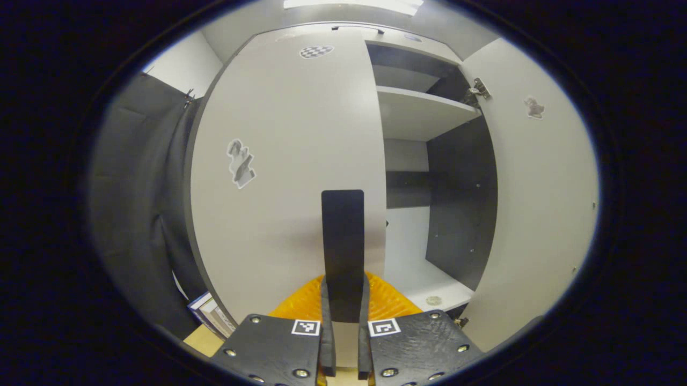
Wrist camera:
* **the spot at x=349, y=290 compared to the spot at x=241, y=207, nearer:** the spot at x=349, y=290
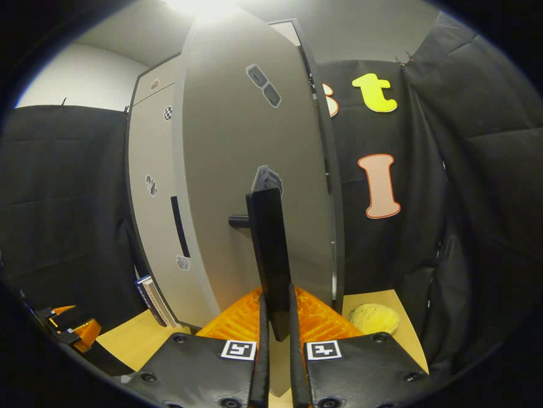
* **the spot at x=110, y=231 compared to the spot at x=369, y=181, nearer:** the spot at x=369, y=181
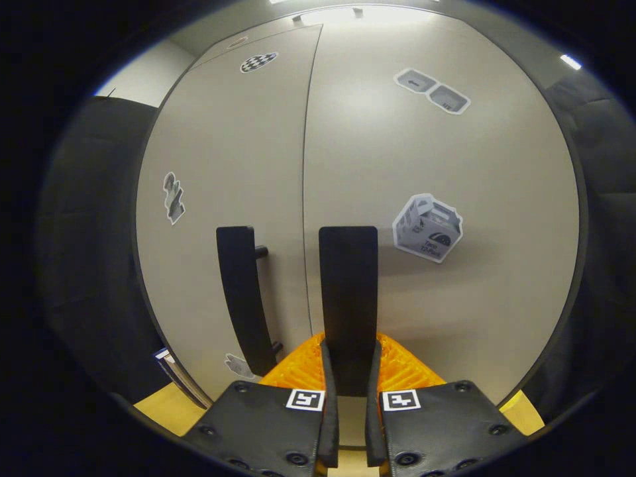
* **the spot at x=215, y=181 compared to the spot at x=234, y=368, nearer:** the spot at x=215, y=181
